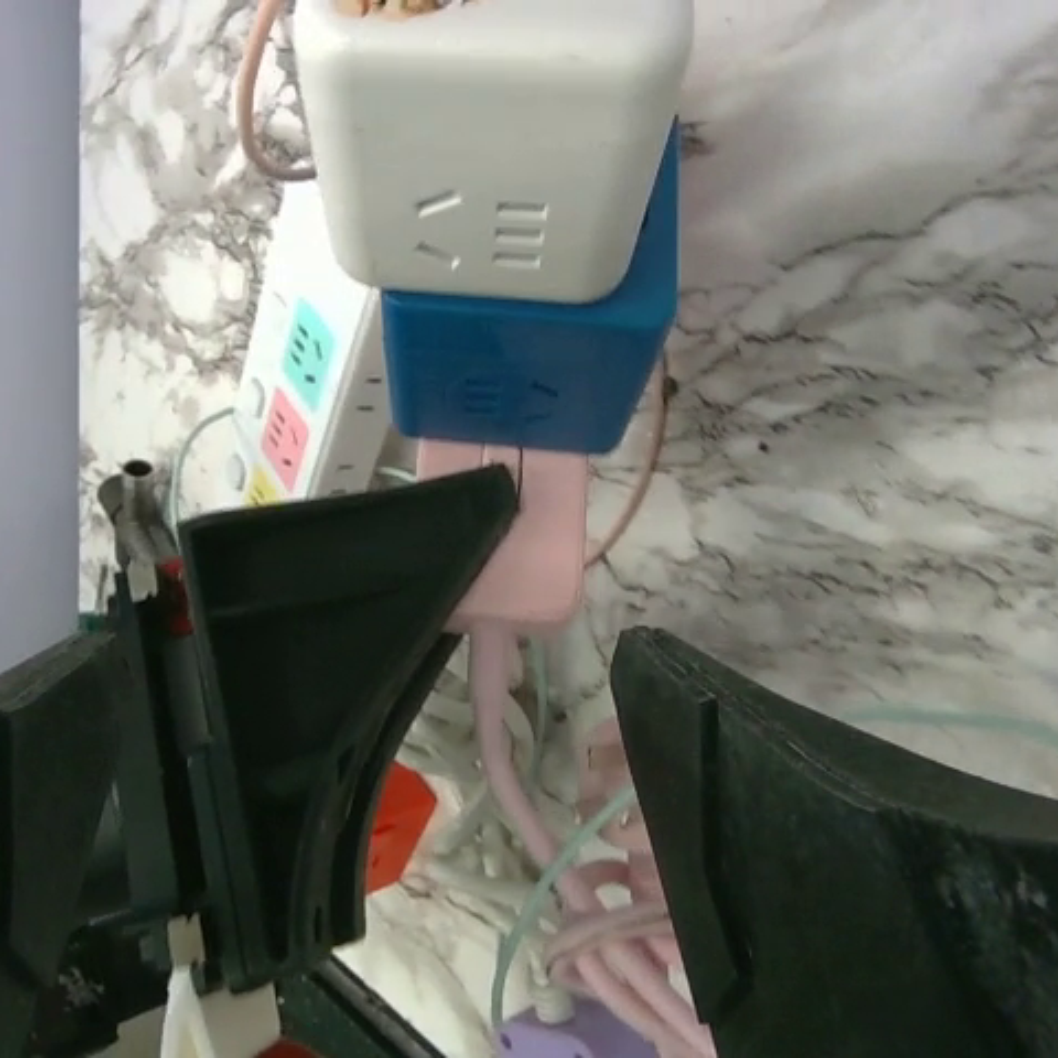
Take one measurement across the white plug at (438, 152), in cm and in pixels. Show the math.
Physical size ≈ 5.6 cm
Edges: (311, 152), (662, 152)
Size in pixels = 662 - 311 = 351 px
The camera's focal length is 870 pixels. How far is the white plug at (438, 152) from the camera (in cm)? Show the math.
Distance from the camera = focal length * physical size / size in pixels = 870 * 5.6 / 351 = 13.9 cm
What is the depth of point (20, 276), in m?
0.709
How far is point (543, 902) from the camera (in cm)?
31.6
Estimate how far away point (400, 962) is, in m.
0.411
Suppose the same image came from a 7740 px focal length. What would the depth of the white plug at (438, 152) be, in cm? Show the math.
Distance from the camera = focal length * physical size / size in pixels = 7740 * 5.6 / 351 = 123.5 cm
